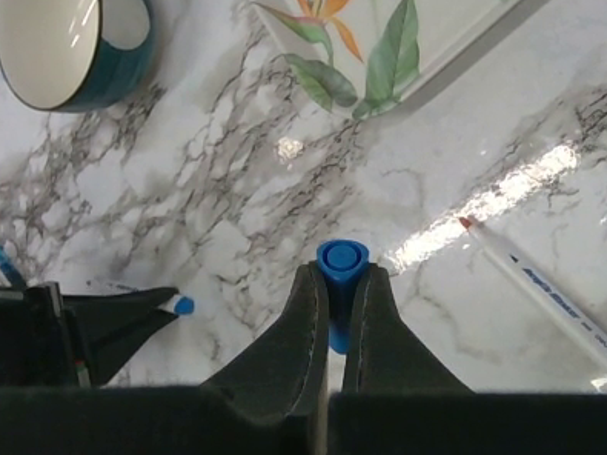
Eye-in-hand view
Question: From this vantage point, how far off is the point at column 344, row 25? Give it in inches. Round it. Reply in plain English.
Answer: Along the camera's viewing axis, the point at column 344, row 25 is 13 inches out.

Question: Please give distance of the point at column 157, row 45 from the point at column 423, row 165. Give it in inches. Round it. Reply in plain English.
Answer: The point at column 157, row 45 and the point at column 423, row 165 sit about 9 inches from each other.

Question: I'd like the distance from the camera to the point at column 192, row 123. Give it in inches. Round it. Reply in plain English.
Answer: The point at column 192, row 123 lies at roughly 16 inches from the camera.

Question: From the camera's point of view, is the point at column 577, row 31 more than 5 inches away?
Answer: Yes

Question: Estimate depth: the point at column 441, row 375. Give it in inches. Round it. Reply in plain English.
Answer: Relative to the camera, the point at column 441, row 375 sits at a depth of 3 inches.

Question: Distance from camera to the point at column 157, row 45: does it exceed 20 inches?
Answer: No

Question: Where along the depth axis is the point at column 401, row 68, counting from the camera? Give it in inches. Round it. Reply in plain English.
Answer: The point at column 401, row 68 has a depth from the camera of 12 inches.

Question: Determine whether the point at column 423, row 165 is positioned at a distance of less than 30 inches from the camera.
Answer: Yes

